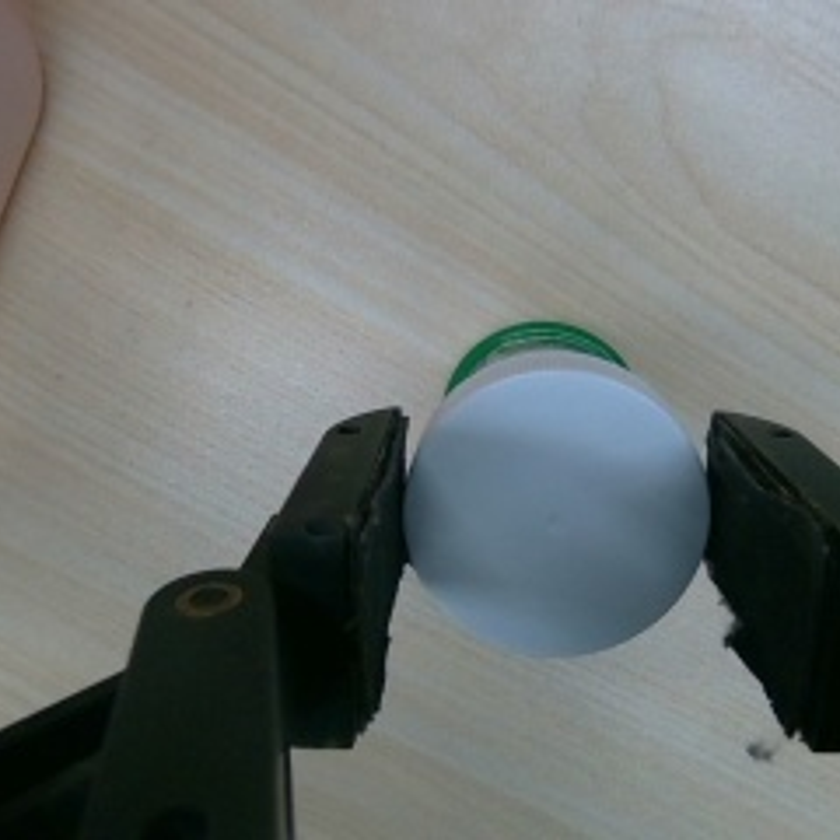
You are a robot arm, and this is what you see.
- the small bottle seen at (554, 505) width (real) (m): 0.037
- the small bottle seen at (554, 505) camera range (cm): 8.8
